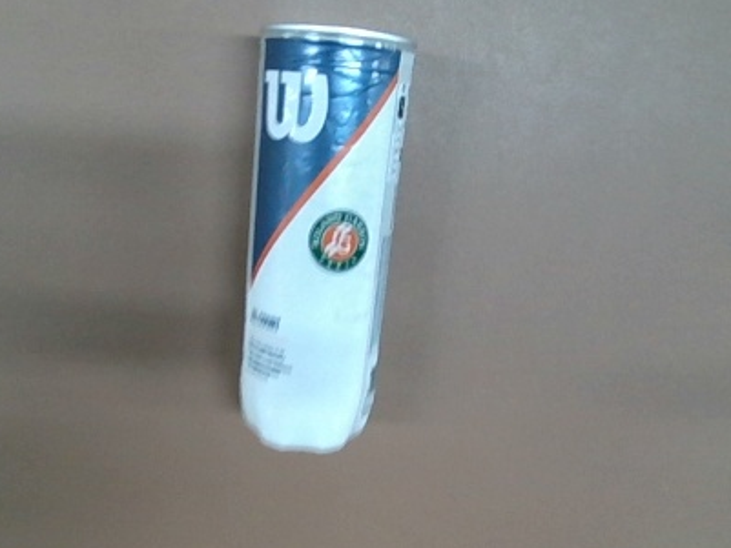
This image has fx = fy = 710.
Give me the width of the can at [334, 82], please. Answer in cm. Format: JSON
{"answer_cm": 6.9}
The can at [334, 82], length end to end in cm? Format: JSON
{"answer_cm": 20.7}
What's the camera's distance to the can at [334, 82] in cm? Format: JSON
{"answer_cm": 31.5}
